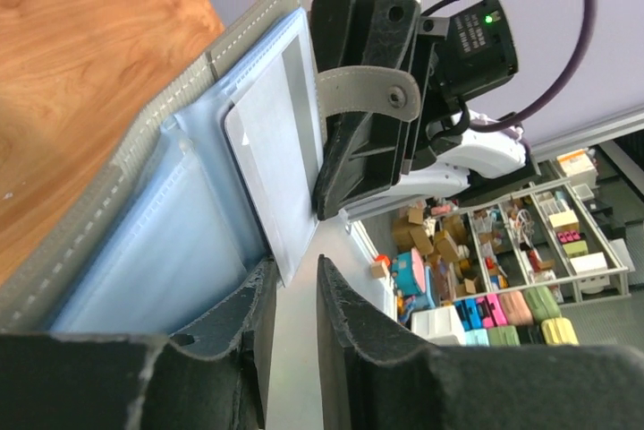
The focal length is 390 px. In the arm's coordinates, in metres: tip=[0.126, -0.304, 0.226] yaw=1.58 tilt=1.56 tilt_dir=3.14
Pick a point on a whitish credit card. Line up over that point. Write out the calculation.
Whitish credit card: at (276, 170)
Spot straight below the gripper: (15, 361)
Error right in the picture ≈ -0.034 m (as if seen from straight overhead; perspective puts the point's pixel right of the landing spot)
Error up in the picture ≈ 0.014 m
Picture right, in the arm's axes = (cos(yaw), sin(yaw)) = (cos(1.58), sin(1.58)) = (-0.009, 1.000)
Picture up, in the arm's axes = (-sin(yaw), cos(yaw)) = (-1.000, -0.009)
Move = error right * picture right + error up * picture up = -0.034 * (-0.009, 1.000) + 0.014 * (-1.000, -0.009) = (-0.014, -0.034) m
Target = tip + move = (0.126, -0.304) + (-0.014, -0.034) = (0.112, -0.338) m
Length of the move = sqrt((-0.014)^2 + (-0.034)^2) = 0.037 m
Lined up before the move (within 0.02 m)? 0.037 >= 0.02, so no
